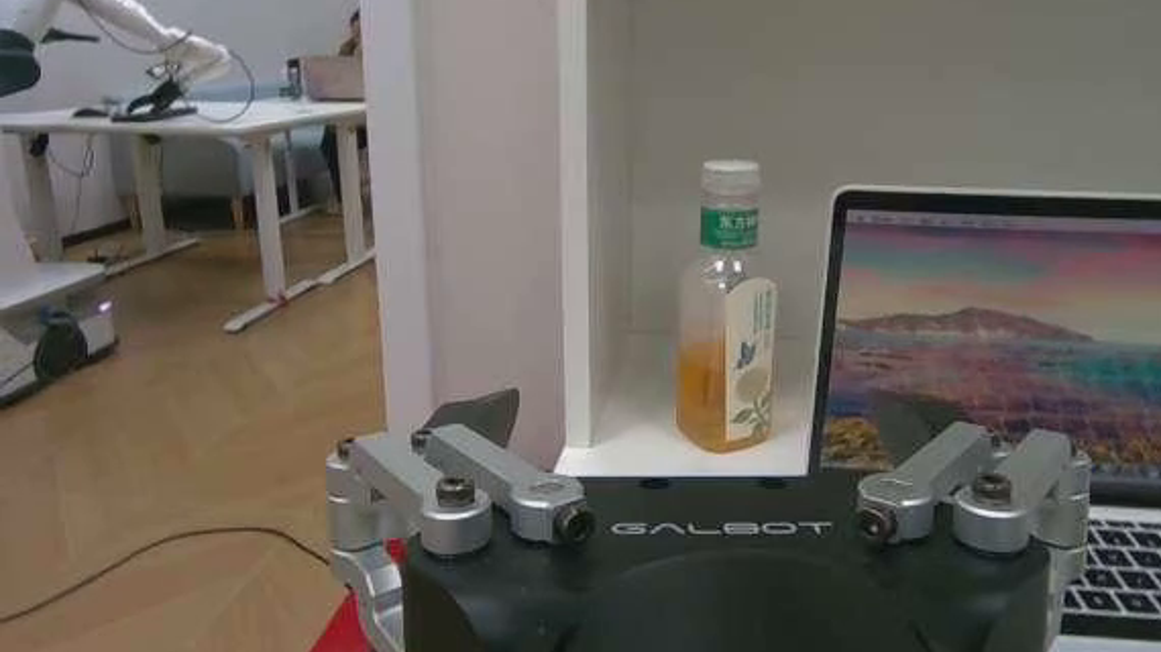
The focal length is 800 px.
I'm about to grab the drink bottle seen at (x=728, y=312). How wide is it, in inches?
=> Approximately 2.7 inches
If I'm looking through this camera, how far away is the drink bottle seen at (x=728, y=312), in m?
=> Approximately 0.542 metres
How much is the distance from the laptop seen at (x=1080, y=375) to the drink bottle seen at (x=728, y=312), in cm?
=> Approximately 21.4 centimetres
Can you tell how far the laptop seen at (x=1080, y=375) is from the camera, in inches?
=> Approximately 17.9 inches
